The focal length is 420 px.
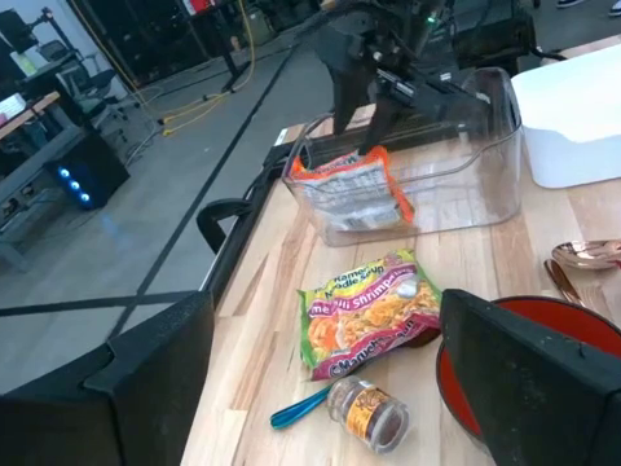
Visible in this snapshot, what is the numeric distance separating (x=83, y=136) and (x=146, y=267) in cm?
181.4

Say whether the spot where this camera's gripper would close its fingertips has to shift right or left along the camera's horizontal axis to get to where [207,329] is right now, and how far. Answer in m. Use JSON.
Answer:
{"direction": "left", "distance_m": 0.030}

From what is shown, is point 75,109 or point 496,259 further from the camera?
point 75,109

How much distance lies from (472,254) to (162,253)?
2367 mm

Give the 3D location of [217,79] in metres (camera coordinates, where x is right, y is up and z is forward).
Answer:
(-1.123, 1.847, 5.017)

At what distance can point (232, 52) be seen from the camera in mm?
5171

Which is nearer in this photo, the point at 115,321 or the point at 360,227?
the point at 360,227

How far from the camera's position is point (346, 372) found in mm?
359

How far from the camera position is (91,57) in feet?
14.79

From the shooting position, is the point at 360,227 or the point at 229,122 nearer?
the point at 360,227

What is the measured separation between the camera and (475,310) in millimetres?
93

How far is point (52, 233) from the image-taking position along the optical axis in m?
3.48

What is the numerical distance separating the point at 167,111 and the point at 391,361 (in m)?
5.03

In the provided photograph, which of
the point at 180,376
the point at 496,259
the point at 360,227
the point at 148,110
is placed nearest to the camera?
the point at 180,376

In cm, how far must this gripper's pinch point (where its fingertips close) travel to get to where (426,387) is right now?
27.8

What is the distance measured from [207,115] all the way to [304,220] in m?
3.98

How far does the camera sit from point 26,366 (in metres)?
2.17

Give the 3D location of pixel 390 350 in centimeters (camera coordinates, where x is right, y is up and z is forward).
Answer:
(7.3, -10.8, 38.8)

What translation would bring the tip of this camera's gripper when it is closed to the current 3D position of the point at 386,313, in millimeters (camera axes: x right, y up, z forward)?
(59, -50, 255)

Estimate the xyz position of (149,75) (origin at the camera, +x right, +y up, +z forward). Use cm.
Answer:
(-201.9, 196.3, 515.7)

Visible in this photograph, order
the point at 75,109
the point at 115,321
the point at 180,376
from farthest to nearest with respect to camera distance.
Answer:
the point at 75,109 → the point at 115,321 → the point at 180,376

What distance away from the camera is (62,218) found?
365.4 centimetres

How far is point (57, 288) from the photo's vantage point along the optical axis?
2.73 meters

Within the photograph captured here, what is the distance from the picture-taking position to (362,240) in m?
0.51

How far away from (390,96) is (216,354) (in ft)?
1.07

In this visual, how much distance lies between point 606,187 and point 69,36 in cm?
544.3

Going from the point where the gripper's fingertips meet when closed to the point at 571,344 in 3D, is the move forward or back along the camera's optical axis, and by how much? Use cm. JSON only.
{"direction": "back", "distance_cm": 3.4}
